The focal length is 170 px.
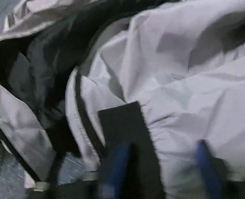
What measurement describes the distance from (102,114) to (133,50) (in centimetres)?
7.3

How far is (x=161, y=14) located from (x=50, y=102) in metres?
0.148

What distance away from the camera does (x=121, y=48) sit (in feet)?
0.564

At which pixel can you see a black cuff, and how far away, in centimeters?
[134,160], 11.0 centimeters

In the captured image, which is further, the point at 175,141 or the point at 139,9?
the point at 139,9

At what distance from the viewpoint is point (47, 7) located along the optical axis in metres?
0.274

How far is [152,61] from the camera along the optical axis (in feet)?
0.592

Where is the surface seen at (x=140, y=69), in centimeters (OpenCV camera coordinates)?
(1.8, -3.0, 17.1)

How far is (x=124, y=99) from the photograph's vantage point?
15.8cm

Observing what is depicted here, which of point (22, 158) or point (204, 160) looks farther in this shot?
point (22, 158)

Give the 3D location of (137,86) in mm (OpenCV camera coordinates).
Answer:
(14, -12, 164)

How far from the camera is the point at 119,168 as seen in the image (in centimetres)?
8.5

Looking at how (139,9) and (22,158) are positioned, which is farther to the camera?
(139,9)

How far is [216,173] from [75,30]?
0.635 ft

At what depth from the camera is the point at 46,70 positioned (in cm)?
16.6

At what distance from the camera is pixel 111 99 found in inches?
5.90

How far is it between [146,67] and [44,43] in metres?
0.119

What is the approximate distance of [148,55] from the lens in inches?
7.04
